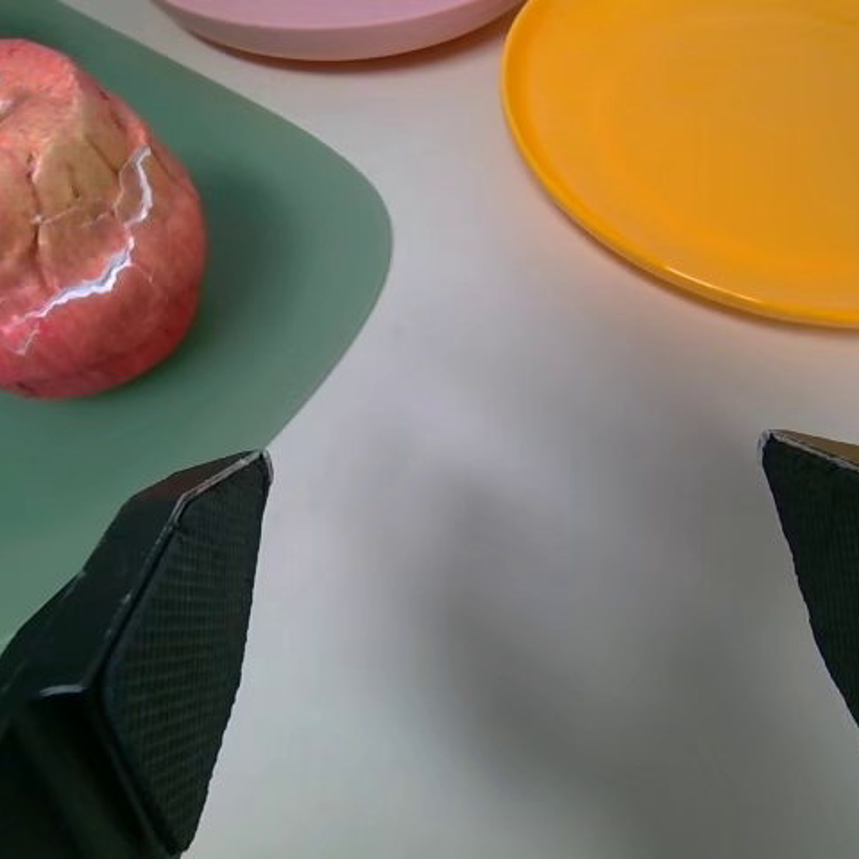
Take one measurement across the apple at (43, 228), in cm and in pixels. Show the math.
True size ~ 7.7 cm
Edge pixels: (43, 47), (43, 396)
Size in pixels = 396 - 47 = 349 px
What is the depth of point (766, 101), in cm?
24.4
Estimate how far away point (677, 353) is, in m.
0.20
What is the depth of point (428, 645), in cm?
15.9
